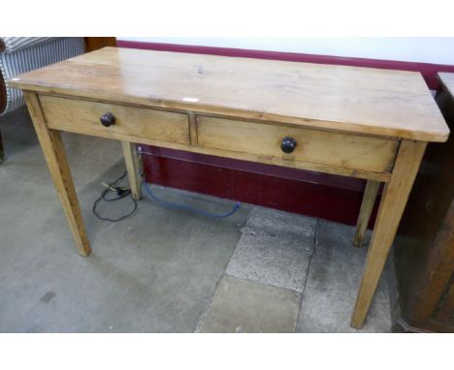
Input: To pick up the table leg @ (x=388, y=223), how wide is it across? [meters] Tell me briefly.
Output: The table leg @ (x=388, y=223) measures 0.06 meters across.
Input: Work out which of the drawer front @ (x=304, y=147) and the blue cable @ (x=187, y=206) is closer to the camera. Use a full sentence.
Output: Between the blue cable @ (x=187, y=206) and the drawer front @ (x=304, y=147), the nearer to the camera turns out to be the drawer front.
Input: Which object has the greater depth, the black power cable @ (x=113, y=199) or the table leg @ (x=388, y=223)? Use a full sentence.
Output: Comparing how far the black power cable @ (x=113, y=199) and the table leg @ (x=388, y=223) are from the camera, the farther is the black power cable.
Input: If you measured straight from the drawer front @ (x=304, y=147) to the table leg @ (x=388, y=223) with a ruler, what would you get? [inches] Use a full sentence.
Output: The straight-line distance between the drawer front @ (x=304, y=147) and the table leg @ (x=388, y=223) is 12 inches.
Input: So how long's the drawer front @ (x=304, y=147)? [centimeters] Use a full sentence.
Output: The longest measurement of the drawer front @ (x=304, y=147) is around 52 centimeters.
